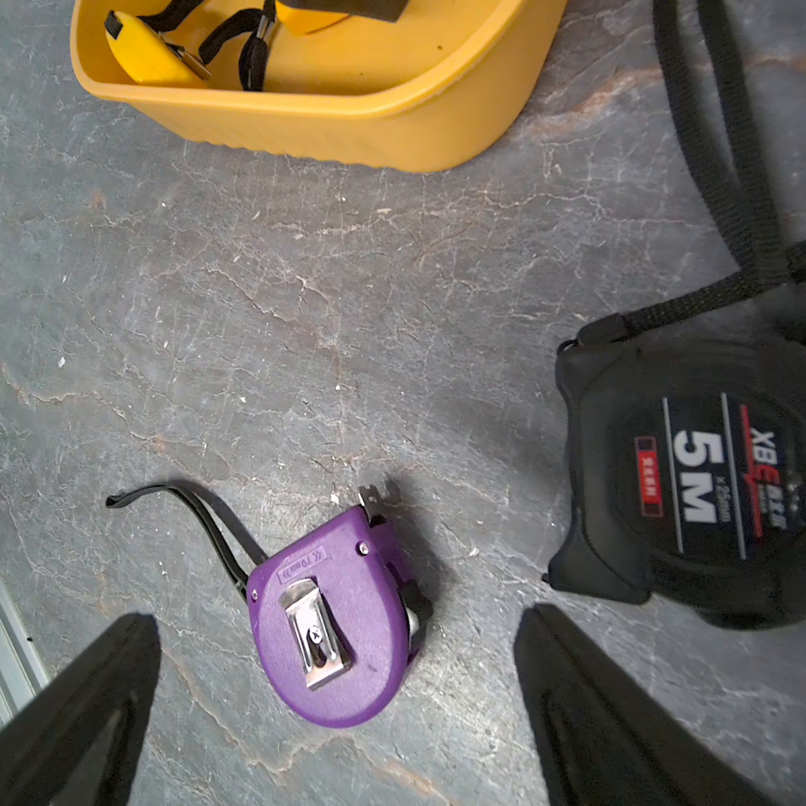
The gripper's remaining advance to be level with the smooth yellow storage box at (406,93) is 0.104 m.
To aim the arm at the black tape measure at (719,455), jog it 0.095 m right and 0.024 m up.
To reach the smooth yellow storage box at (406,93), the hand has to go right.
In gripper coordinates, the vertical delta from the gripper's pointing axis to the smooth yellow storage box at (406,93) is 0.102 m up.
